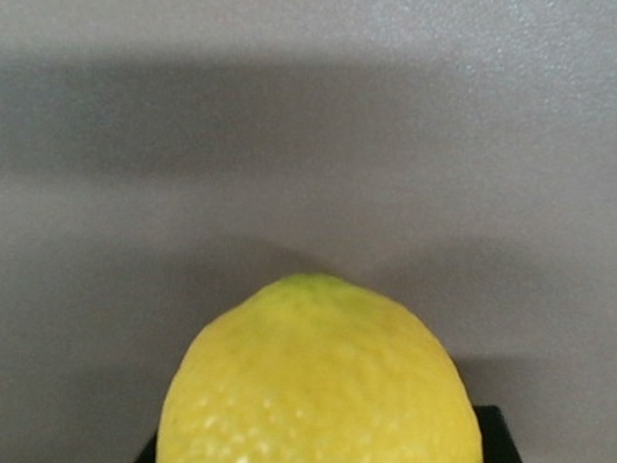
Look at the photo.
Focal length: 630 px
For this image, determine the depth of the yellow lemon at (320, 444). 9.9 centimeters
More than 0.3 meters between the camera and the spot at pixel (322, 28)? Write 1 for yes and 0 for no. 0
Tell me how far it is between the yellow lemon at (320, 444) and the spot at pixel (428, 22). 9.0 centimeters
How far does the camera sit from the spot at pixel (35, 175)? 15.2 centimeters
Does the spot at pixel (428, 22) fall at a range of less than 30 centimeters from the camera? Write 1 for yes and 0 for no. 1
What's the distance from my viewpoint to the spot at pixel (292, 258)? 15.3 centimeters
